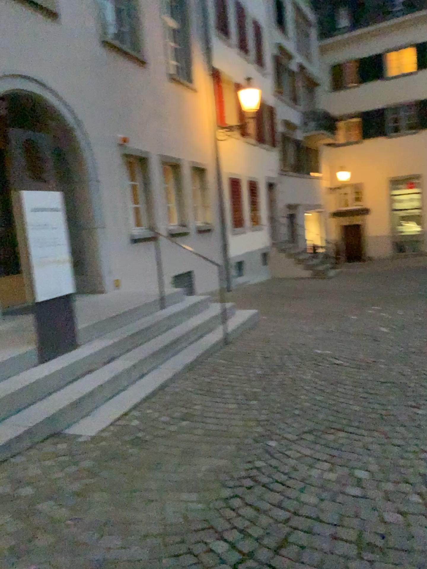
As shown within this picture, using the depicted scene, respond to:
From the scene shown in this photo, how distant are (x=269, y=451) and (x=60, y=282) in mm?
2357

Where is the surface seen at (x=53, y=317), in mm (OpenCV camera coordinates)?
(-1420, 354, 4227)

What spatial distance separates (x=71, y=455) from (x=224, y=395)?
1.49m

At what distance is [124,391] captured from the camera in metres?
4.15

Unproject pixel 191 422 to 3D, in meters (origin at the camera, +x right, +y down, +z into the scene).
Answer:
(-0.16, 1.09, 3.57)

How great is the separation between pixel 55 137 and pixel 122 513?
340 centimetres

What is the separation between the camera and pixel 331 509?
2406mm

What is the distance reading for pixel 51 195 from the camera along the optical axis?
14.1ft

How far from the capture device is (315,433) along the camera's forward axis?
3.32m

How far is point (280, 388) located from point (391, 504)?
1.85 meters

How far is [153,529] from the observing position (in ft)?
7.46

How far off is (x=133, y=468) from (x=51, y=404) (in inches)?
40.9

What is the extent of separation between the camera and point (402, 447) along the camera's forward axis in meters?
3.09

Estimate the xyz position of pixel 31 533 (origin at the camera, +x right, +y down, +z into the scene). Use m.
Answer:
(-0.85, 1.20, 2.22)

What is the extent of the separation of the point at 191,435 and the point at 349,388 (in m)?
1.61

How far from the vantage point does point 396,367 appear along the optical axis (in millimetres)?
4734

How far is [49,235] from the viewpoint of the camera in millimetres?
4234

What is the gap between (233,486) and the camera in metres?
2.64
